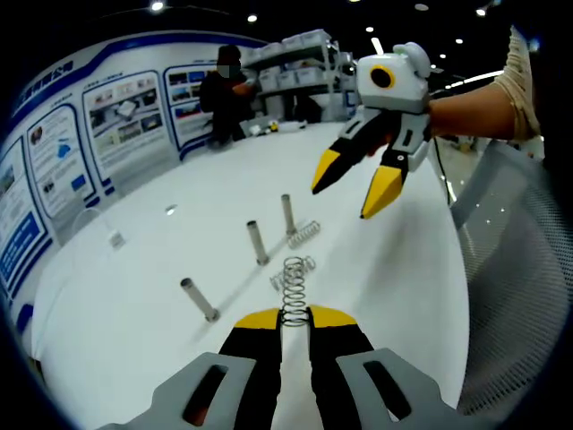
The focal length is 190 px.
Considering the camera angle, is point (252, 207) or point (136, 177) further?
point (136, 177)

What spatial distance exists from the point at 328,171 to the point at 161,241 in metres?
0.32

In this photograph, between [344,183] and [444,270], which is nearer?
[444,270]

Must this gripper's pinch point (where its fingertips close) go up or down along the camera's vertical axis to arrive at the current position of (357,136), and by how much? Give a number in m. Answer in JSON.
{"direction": "up", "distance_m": 0.144}

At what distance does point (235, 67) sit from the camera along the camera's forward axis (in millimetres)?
1192

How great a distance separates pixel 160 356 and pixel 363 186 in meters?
0.43

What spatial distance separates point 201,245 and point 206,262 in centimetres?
4.3

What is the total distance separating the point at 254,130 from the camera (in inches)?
50.04

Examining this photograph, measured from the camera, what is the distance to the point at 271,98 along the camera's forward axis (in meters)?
2.84

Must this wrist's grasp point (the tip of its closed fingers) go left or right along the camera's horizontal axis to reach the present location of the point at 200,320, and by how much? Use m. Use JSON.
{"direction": "left", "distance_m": 0.099}

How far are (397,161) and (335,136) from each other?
86.0cm

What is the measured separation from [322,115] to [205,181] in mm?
2158

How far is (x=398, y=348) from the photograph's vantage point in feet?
0.37

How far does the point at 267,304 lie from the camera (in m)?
0.18

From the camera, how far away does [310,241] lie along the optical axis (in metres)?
0.25

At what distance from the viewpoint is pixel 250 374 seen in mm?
47

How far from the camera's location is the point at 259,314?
93 mm

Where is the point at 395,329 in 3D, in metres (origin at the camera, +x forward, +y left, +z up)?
(0.131, -0.095, -0.099)

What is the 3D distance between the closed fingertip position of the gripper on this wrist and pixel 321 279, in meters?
0.09

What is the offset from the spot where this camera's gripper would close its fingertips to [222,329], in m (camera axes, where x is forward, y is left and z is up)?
(0.042, 0.070, -0.050)

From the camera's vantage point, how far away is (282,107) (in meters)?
3.17

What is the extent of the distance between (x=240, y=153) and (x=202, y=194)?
446 mm

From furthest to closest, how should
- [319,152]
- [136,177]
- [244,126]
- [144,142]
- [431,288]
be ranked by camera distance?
[144,142]
[244,126]
[136,177]
[319,152]
[431,288]

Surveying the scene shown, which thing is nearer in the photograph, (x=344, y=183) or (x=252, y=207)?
(x=252, y=207)

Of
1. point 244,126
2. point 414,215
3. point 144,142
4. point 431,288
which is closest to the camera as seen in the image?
point 431,288

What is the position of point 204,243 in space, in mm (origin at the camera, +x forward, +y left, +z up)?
(281, 135, -38)

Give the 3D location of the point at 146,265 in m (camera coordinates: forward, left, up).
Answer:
(0.247, 0.241, -0.077)
